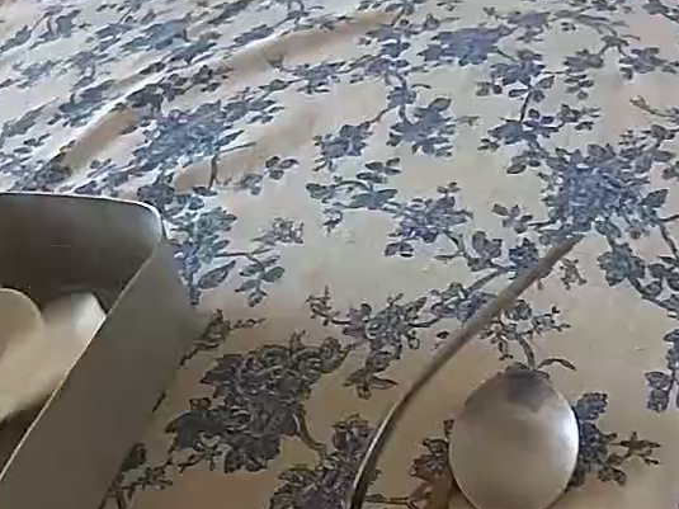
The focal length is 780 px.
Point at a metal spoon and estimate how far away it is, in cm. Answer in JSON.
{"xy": [514, 441], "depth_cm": 25.5}
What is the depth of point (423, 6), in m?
0.52
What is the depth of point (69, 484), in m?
0.25
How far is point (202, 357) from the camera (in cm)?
31.3
